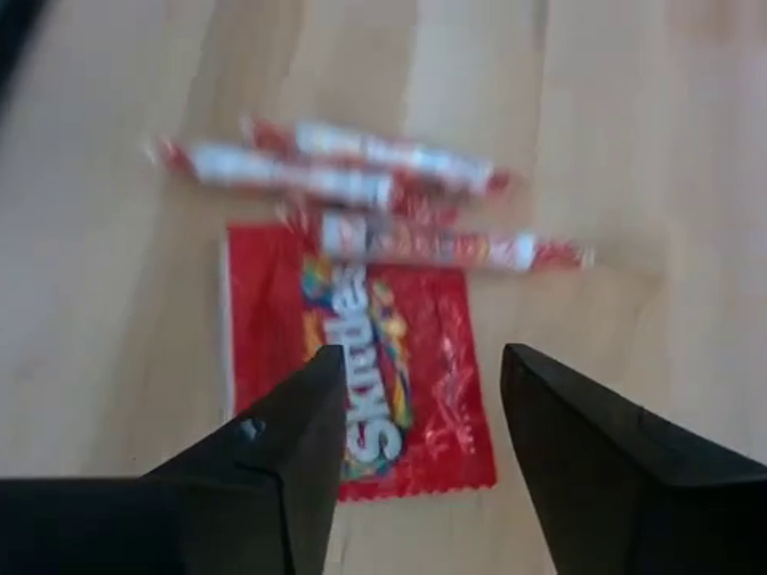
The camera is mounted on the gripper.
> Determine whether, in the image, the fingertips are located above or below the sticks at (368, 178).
In the image, the fingertips are below the sticks at (368, 178).
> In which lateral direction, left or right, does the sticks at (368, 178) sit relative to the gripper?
Confirmed: left.
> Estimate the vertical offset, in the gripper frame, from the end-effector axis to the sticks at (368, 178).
The gripper should go 30 mm up.
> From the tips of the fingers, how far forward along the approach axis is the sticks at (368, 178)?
66 mm ahead.
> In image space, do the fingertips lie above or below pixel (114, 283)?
In the shot, the fingertips are below pixel (114, 283).
